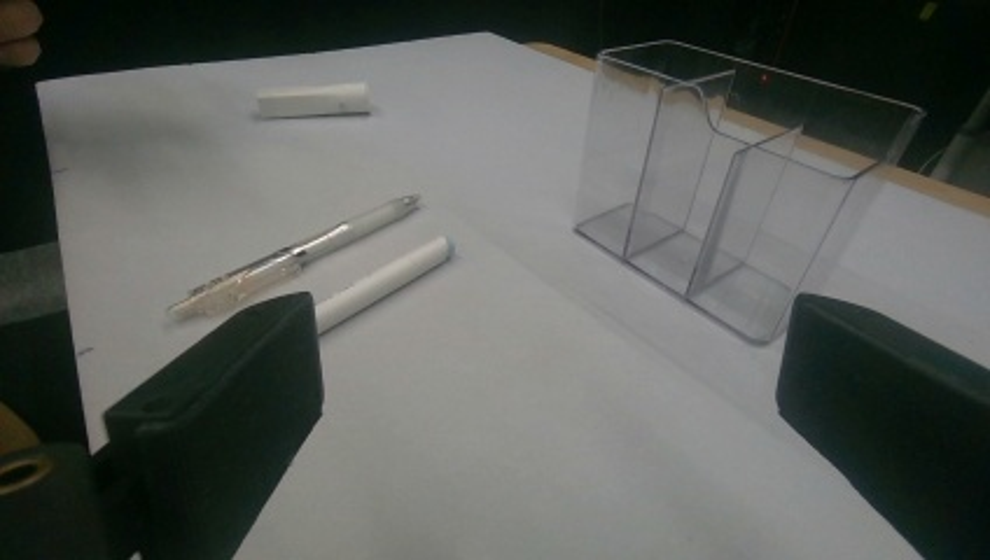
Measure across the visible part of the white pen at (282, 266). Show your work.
Physical size: about 14.2 cm
Endpoints: (173, 316), (417, 205)
Apparent size = sqrt((417 - 173)^2 + (316 - 205)^2) = 268 px
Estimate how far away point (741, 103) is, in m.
0.253
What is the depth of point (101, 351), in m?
0.210
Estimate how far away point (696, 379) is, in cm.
21.5
